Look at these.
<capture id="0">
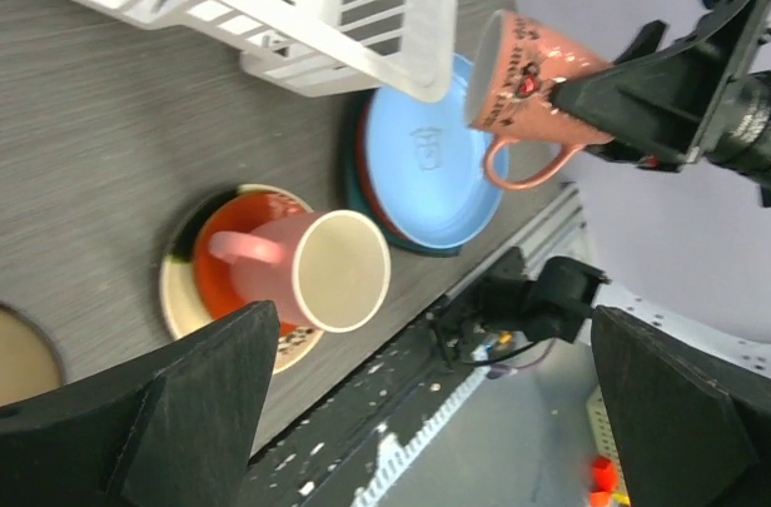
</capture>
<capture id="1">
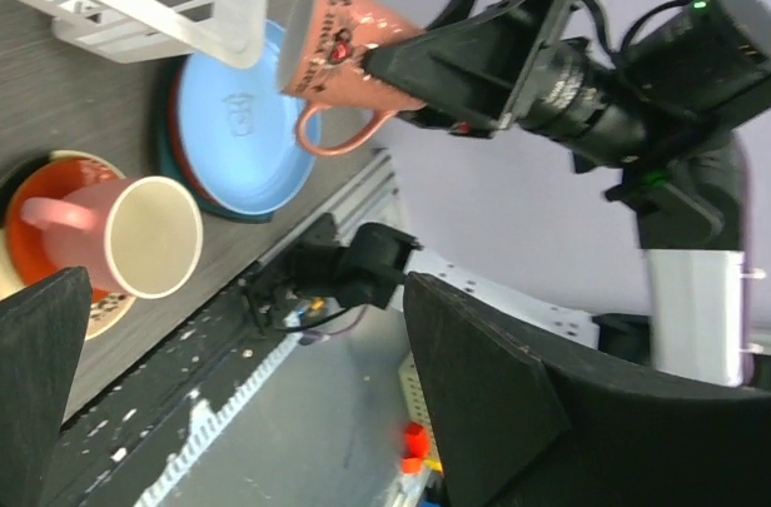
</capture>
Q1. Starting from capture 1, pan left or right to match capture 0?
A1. left

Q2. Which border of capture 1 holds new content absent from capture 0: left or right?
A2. right

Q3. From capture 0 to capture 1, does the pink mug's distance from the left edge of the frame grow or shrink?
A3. shrink

